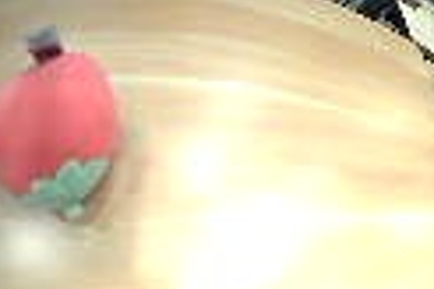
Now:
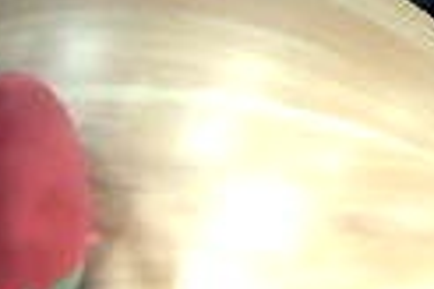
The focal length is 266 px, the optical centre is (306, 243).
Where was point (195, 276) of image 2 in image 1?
[181, 187]
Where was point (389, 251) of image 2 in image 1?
[334, 183]
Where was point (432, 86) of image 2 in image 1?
[367, 68]
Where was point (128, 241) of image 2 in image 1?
[137, 164]
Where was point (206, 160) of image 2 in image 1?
[189, 117]
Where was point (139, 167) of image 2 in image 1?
[146, 121]
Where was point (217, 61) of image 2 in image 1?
[195, 60]
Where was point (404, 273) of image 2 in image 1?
[350, 201]
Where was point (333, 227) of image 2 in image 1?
[283, 161]
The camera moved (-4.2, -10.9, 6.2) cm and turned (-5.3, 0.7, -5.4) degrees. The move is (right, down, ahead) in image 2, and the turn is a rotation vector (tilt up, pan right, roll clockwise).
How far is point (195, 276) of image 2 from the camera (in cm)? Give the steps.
Same point in image 1: (181, 187)
Lens distortion: too large to triangulate
Depth by eye ≈ 17.0 cm
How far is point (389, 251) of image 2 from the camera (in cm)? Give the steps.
Same point in image 1: (334, 183)
Lens distortion: small
With the camera's turn undone = (334, 183) rotated by (5.3, -0.7, 5.4) degrees = (338, 160)
Disparity in y = 160 − 251 = -91 px
Pixels from centre = 160 − 243 = -83 px
Depth = (focal length × move down − pixels from centre × move ahead) ÷ disparity = (266 × (-10.9) − (-83) × 6.2) ÷ (-91) = (-2899.4 − (-514.6)) ÷ (-91) = -2384.8 ÷ (-91) = 26.2 cm
